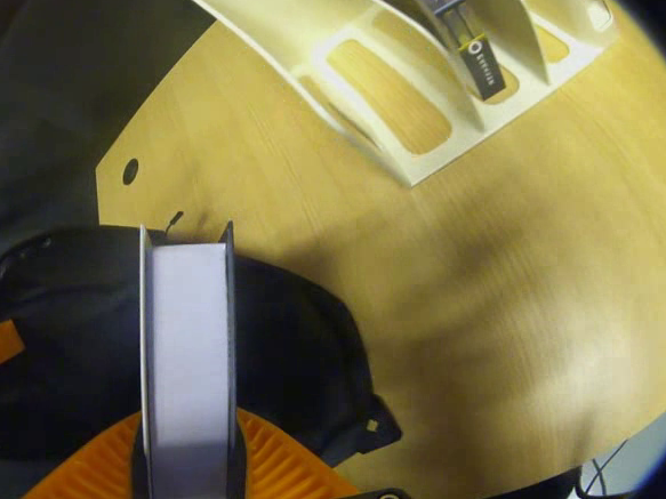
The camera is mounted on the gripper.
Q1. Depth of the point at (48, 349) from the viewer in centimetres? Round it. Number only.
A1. 20

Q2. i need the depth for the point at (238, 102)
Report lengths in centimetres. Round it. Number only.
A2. 46

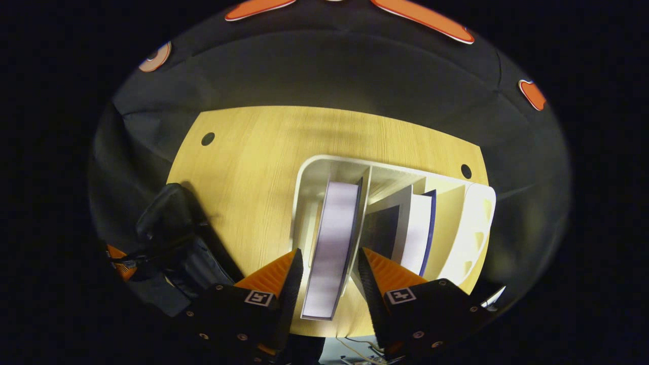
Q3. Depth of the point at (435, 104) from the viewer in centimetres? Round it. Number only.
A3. 28

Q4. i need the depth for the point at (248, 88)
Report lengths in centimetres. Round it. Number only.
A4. 33

